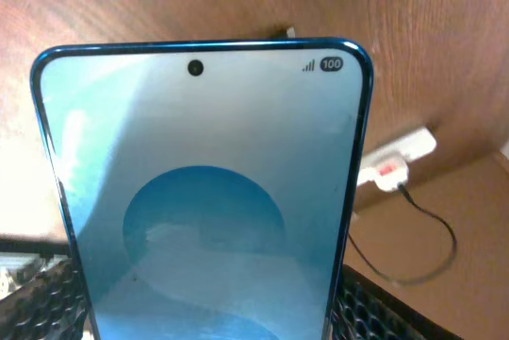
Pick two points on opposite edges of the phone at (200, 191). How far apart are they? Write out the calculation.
Actual size ≈ 7.4 cm
Edges: (59, 195), (354, 188)
Size in pixels = √((354 - 59)² + (195 - 188)²) = 295 px
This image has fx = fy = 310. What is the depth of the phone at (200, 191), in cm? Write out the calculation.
Depth = focal length × actual size / size in pixels = 310 × 7.4 / 295 = 7.8 cm
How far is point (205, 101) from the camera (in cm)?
6.8
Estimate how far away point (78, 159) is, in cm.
7.5
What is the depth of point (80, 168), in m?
0.076
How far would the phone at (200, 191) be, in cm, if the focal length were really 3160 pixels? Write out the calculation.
Depth = focal length × actual size / size in pixels = 3160 × 7.4 / 295 = 79.3 cm
